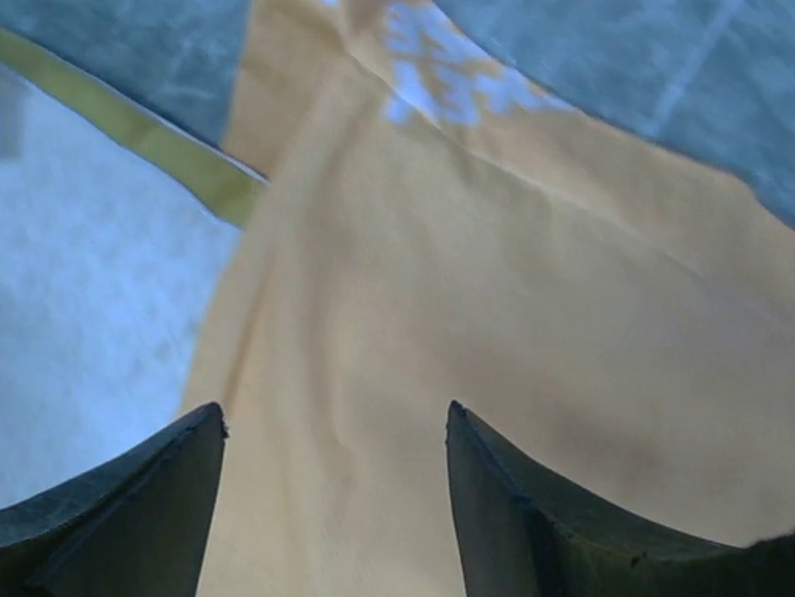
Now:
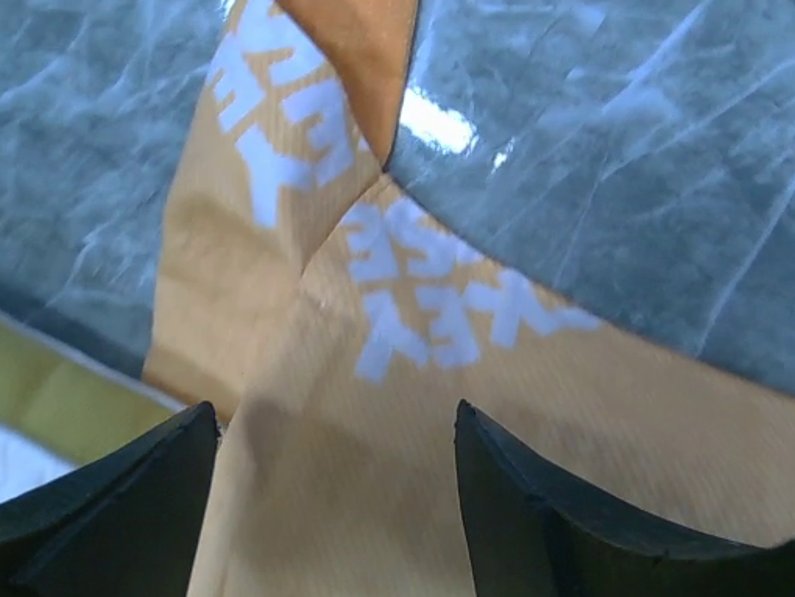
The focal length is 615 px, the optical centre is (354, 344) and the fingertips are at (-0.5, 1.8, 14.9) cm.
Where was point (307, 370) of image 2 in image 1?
[348, 111]
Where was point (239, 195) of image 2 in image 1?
out of view
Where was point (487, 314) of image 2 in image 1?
[487, 94]
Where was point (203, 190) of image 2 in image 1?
out of view
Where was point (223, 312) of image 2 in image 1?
[288, 98]
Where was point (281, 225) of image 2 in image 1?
[339, 1]
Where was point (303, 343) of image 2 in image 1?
[346, 92]
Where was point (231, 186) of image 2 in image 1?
out of view
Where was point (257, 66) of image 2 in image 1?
out of view
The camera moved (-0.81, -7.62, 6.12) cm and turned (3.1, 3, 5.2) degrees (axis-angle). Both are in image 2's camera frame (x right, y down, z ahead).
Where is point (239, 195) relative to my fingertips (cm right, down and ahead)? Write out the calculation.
In image 1: out of view, so can't triangulate
Depth by eye ≈ 17.1 cm
Right of the camera = (x - centre x) · depth / focal length = (239 - 354) · 17.1 / 615 = -3.2 cm
Down from the camera = (y - centre y) · depth / focal length = (195 - 344) · 17.1 / 615 = -4.1 cm
From the fingertips = (right, down, depth) - fingertips = (-3.2, -4.1, 17.1) - (-0.5, 1.8, 14.9) = (-2.7, -5.9, 2.2) cm
Between the fingers? no
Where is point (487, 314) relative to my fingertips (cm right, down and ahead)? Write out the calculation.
In image 1: (487, 94)
Lens distortion: small
Corrected for the turn = (487, 94) rotated by (-3.1, -3, -5.2) degrees = (430, 125)
Parallax in y = 125 - 314 = -189 px
Pixels from centre = 125 - 344 = -219 px
Depth = (focal length · move down - pixels from centre · move ahead) / parallax = (615 · (-7.62) - (-219) · 6.12) / (-189) = (-4686.3 - (-1340.28)) / (-189) = -3346.02 / (-189) = 17.7 cm
Right of the camera = (x - centre x) · depth / focal length = (487 - 354) · 17.7 / 615 = 3.8 cm
Down from the camera = (y - centre y) · depth / focal length = (314 - 344) · 17.7 / 615 = -0.9 cm
From the fingertips = (right, down, depth) - fingertips = (3.8, -0.9, 17.7) - (-0.5, 1.8, 14.9) = (4.3, -2.7, 2.8) cm
Between the fingers? no
